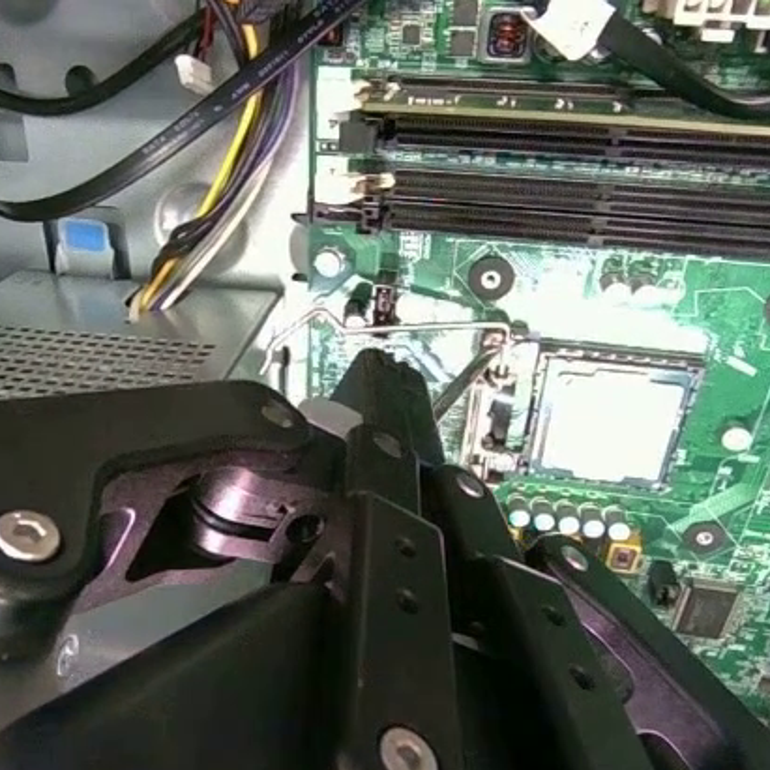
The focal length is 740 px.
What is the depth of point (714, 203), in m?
0.176
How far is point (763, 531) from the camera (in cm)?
22.2
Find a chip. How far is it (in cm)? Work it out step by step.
Location: (705, 604)
Opposite edges: (679, 605), (731, 614)
Span in pixels = √((731 − 679)² + (614 − 605)²) = 53 px
Real span ≈ 1.6 cm
Depth = focal length × real span ÷ span in pixels = 740 × 1.6 ÷ 53 = 22.3 cm
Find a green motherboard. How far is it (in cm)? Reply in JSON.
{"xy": [688, 291], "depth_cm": 19.0}
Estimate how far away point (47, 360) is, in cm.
18.1
